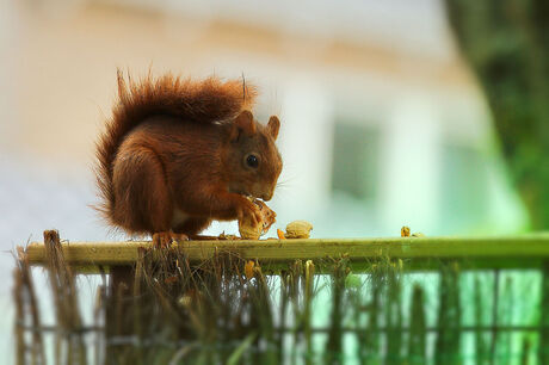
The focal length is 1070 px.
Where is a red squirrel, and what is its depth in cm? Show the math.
Position in the image: (184, 158)
Endpoints: (98, 177), (277, 134)
Size in pixels = √((277 − 98)² + (177 − 134)²) = 184 px
Actual size ≈ 13.4 cm
Distance = focal length × actual size / size in pixels = 1070 × 13.4 / 184 = 77.9 cm
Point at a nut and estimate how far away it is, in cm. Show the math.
Position in the image: (260, 226)
Endpoints: (242, 237), (270, 209)
Size in pixels = √((270 − 242)² + (237 − 209)²) = 40 px
Actual size ≈ 2.8 cm
Distance = focal length × actual size / size in pixels = 1070 × 2.8 / 40 = 74.9 cm
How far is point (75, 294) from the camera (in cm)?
73.2
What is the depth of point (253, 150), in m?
0.778
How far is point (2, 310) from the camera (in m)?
0.744
